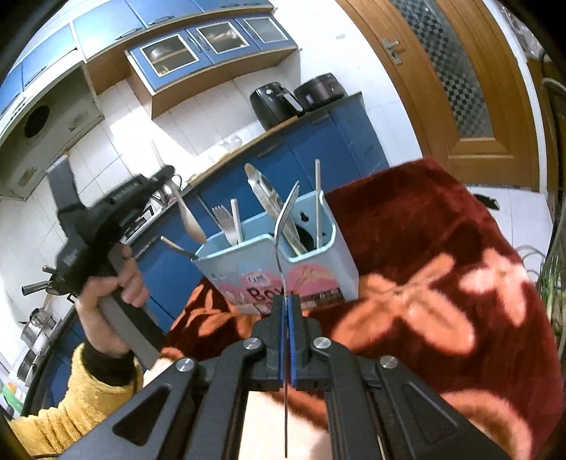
Ranking the red flowered cloth at (x=442, y=269) and the spoon at (x=189, y=219) by depth, the farther comes out as the spoon.
From the viewpoint of this photo, the utensil holder at (x=318, y=272) is 219 millimetres away.
The z-distance from the camera to the surface at (x=207, y=302) is 418 millimetres.
Comparing the surface at (x=417, y=243) with the surface at (x=193, y=271), the nearer to the camera is the surface at (x=417, y=243).
Comparing the surface at (x=390, y=190) and the surface at (x=331, y=378), the more distant object is the surface at (x=390, y=190).
The red flowered cloth at (x=442, y=269) lies at a distance from the utensil holder at (x=318, y=272) of about 141 millimetres.
By my estimate, the surface at (x=262, y=267) is 230 millimetres from the camera.
